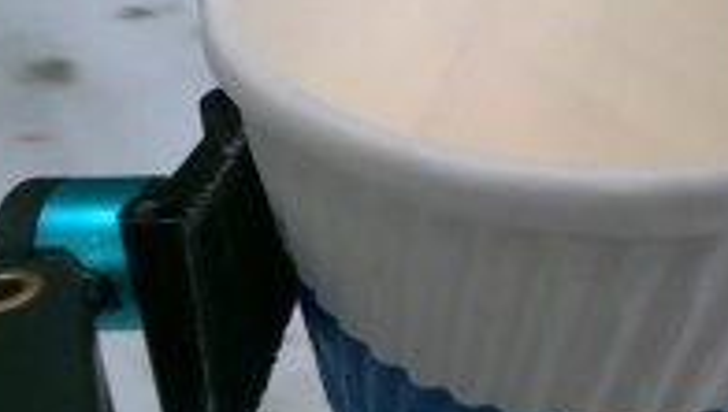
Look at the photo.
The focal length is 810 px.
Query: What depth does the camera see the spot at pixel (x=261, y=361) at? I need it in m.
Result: Around 0.095 m.
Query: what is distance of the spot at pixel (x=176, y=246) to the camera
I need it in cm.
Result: Looks like 7.8 cm.
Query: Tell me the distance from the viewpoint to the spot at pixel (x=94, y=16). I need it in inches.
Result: Its depth is about 18.1 in.
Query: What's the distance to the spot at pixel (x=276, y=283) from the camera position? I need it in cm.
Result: 9.4 cm, roughly.
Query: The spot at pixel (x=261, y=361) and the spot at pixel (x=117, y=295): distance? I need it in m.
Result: 0.019 m or so.
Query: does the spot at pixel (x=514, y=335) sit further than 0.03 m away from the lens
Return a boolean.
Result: True
